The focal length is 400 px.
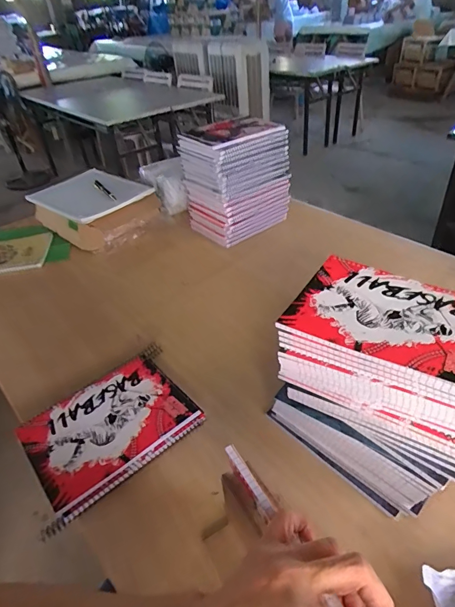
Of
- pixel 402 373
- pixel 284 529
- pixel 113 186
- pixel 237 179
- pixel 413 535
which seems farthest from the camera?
pixel 113 186

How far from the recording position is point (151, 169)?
1.19 metres

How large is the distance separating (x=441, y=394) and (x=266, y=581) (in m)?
0.22

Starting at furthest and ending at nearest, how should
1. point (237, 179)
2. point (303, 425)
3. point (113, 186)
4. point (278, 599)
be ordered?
point (113, 186), point (237, 179), point (303, 425), point (278, 599)

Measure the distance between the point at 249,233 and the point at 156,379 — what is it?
522mm

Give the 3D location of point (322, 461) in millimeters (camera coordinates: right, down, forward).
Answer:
(119, 197, 495)

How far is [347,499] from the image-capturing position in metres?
0.45

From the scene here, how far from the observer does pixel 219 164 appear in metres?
0.85

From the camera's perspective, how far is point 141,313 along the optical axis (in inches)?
31.74

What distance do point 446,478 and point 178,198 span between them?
3.067ft

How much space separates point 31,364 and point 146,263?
335 millimetres

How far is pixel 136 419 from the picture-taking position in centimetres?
53.7

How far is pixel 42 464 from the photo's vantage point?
0.50 meters

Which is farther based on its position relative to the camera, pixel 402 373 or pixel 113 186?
pixel 113 186

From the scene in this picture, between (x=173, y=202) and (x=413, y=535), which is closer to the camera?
(x=413, y=535)

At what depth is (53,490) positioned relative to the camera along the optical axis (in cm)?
46.9

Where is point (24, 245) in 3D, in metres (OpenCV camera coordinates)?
(-0.522, -0.151, 1.038)

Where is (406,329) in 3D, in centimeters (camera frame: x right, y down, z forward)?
(18.3, 2.6, 40.0)

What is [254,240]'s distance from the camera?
39.05 inches

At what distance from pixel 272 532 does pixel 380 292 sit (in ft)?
0.94

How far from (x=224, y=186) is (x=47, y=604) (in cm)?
76.8

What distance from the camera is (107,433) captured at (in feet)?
1.73

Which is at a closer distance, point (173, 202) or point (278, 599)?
point (278, 599)
